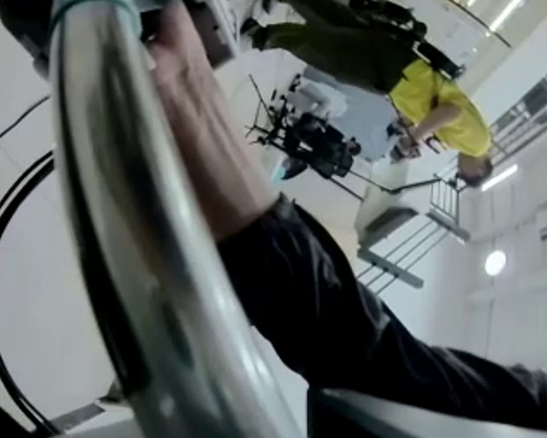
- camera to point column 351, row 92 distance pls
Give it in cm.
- Around 348.2 cm.
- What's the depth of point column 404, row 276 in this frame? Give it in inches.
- Around 143.4 in.
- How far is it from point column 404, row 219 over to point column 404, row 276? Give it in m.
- Around 1.098 m.
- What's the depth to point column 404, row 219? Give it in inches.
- Around 167.6 in.
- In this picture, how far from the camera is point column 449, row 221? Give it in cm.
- Around 436.1 cm.
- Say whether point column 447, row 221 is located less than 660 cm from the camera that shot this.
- Yes.
